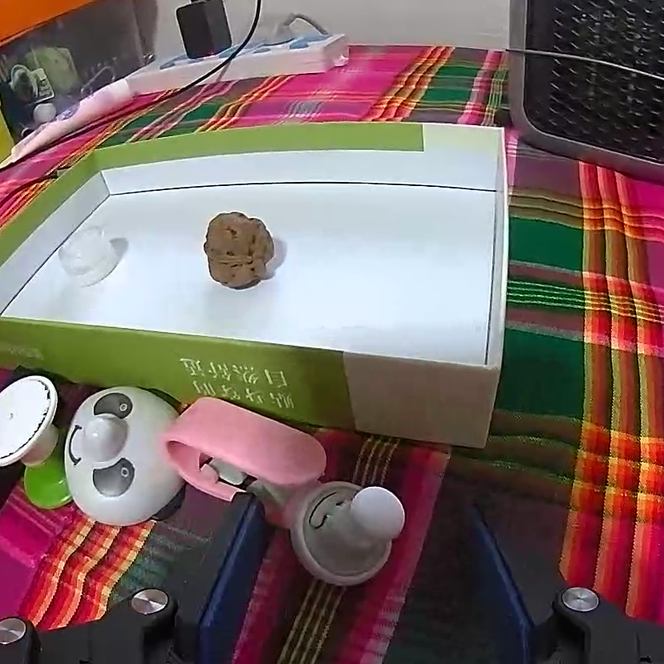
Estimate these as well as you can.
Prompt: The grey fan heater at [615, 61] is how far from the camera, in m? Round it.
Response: roughly 0.18m

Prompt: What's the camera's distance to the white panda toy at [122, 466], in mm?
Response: roughly 128mm

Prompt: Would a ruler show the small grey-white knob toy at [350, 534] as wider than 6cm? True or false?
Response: false

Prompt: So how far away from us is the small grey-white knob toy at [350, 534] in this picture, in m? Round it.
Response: roughly 0.10m

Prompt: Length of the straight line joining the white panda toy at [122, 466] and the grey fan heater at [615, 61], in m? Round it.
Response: roughly 0.27m

